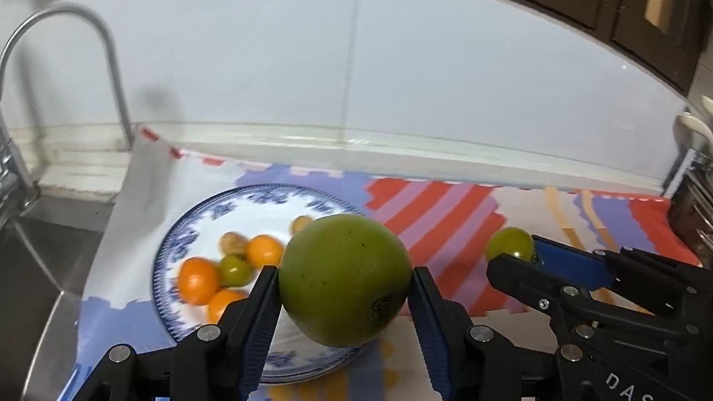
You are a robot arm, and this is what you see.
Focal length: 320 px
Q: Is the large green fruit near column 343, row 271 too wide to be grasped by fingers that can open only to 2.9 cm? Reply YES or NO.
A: YES
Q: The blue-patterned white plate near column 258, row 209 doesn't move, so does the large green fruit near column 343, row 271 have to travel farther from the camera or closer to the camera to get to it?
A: farther
